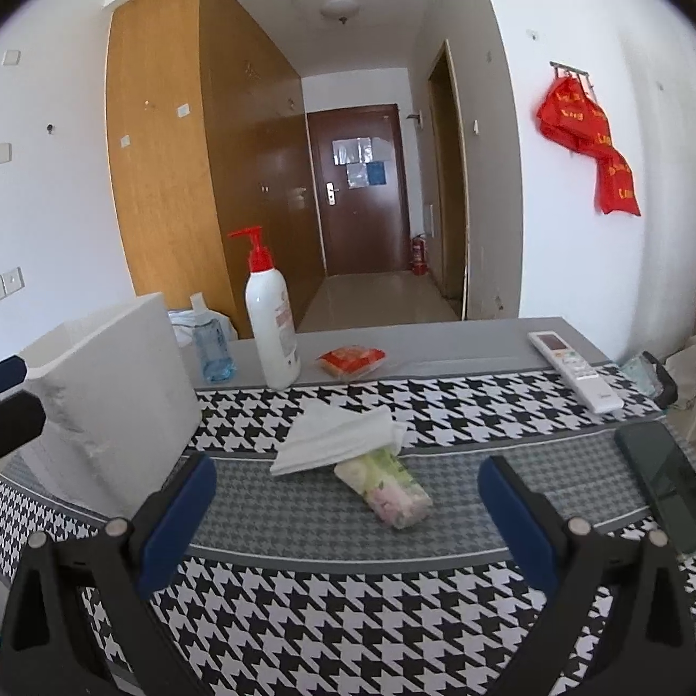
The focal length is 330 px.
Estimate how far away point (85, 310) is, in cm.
110.3
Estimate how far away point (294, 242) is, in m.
2.512
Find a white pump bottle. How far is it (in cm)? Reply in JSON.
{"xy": [271, 332], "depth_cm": 37.2}
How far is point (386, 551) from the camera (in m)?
0.205
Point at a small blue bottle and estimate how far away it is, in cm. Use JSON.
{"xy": [211, 348], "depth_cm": 42.4}
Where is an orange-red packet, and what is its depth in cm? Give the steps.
Pixel: (352, 360)
Endpoints: (319, 364), (382, 361)
Size in the image = √((382 - 319)² + (364 - 361)²) = 63 px
True size ≈ 8.4 cm
Distance = focal length · true size / size in the image = 330 · 8.4 / 63 = 44.0 cm
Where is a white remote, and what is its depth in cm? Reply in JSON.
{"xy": [574, 370], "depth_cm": 33.0}
